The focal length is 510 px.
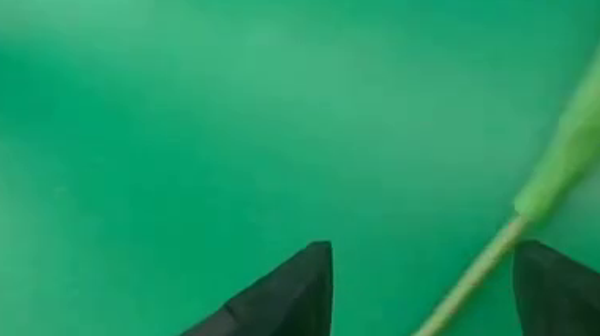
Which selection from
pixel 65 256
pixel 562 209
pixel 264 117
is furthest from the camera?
pixel 65 256

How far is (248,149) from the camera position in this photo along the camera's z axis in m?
0.220

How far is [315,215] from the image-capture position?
202 mm

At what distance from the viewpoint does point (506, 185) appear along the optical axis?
0.551 feet

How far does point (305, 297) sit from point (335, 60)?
0.142 m

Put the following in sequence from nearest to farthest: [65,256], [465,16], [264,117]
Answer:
[465,16], [264,117], [65,256]

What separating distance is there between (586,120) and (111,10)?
225mm

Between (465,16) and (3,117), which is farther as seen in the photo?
(3,117)

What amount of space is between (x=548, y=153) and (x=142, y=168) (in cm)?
17.5

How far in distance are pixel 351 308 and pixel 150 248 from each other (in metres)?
0.099

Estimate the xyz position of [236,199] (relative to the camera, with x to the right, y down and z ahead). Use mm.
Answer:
(-25, 13, 220)

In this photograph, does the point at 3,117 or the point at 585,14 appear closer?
the point at 585,14

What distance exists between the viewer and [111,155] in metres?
0.257

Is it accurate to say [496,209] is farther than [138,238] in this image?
No

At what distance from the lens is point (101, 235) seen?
25.5 cm

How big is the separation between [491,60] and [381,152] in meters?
0.052

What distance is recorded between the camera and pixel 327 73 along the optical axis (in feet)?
0.677

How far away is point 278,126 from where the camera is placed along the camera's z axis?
21.5 centimetres

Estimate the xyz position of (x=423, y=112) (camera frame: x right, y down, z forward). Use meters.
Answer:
(0.046, -0.020, 0.185)

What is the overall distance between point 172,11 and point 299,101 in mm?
82

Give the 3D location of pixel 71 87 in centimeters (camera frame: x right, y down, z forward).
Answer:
(-11.1, -4.0, 27.5)

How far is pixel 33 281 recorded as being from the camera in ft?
0.897

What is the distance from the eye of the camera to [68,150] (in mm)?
271
